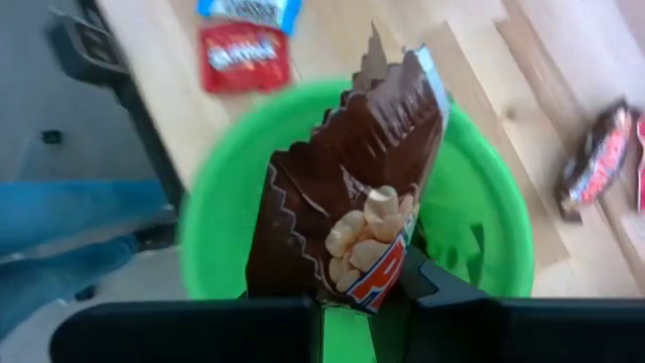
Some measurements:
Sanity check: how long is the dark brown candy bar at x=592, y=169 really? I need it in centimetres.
8.6 cm
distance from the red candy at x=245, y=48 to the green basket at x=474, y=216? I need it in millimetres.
232 mm
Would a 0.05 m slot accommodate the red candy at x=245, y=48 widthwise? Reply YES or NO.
NO
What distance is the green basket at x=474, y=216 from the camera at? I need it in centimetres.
17.7 cm
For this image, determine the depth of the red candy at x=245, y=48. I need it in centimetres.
29.0 cm
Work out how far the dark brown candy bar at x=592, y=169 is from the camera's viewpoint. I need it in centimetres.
23.2 cm
